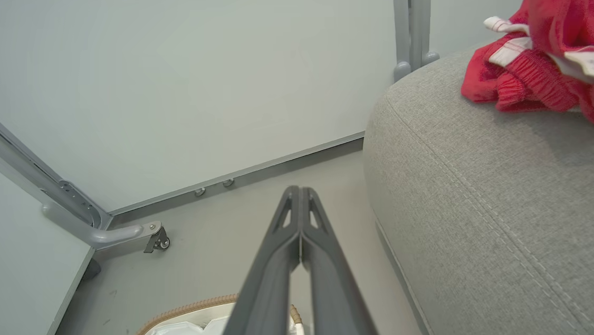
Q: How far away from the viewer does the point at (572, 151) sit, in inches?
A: About 7.3 inches.
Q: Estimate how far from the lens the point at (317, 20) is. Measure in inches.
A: About 21.2 inches.
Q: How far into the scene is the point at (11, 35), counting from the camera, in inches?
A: About 18.3 inches.
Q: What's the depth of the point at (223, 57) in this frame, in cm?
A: About 55.9 centimetres.
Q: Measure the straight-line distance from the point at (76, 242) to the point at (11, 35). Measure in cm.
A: About 49.5 centimetres.
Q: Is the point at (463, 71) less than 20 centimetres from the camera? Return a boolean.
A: False
